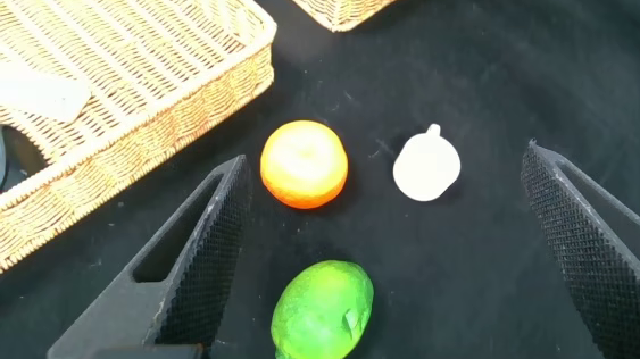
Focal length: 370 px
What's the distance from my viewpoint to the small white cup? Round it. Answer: About 33 cm
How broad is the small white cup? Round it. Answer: About 6 cm
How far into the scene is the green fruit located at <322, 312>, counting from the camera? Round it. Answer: About 24 cm
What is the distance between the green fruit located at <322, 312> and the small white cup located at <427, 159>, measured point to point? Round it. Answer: About 16 cm
